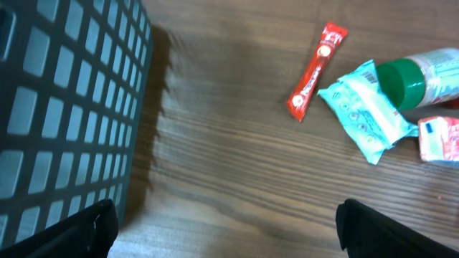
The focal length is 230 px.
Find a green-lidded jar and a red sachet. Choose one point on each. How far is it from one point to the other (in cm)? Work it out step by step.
Green-lidded jar: at (418, 77), depth ≈ 26.6 cm
Red sachet: at (333, 33), depth ≈ 33.8 cm
Difference across the image ≈ 10.4 cm
Depth difference = 33.8 − 26.6 = 7.2 cm
Straight-line distance = √(difference across the image² + depth difference²) = √(10.4² + 7.2²) = 12.6 cm
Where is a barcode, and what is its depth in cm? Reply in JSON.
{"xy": [368, 75], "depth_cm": 30.1}
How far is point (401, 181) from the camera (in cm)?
31.5
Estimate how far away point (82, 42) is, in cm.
17.5
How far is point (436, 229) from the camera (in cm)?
30.4
